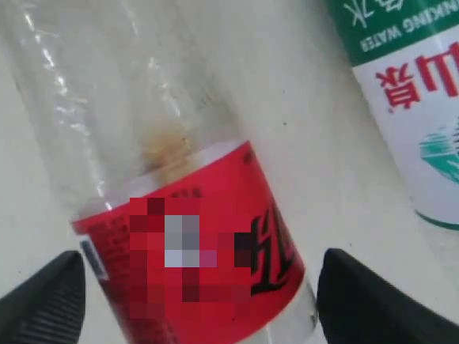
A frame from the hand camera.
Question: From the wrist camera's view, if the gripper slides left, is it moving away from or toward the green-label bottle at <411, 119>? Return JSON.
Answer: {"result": "away from"}

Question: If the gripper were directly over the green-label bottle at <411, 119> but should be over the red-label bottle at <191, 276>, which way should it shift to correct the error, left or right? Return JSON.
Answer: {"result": "left"}

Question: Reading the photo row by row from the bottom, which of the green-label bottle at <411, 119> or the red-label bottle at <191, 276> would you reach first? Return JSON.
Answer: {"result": "the red-label bottle"}

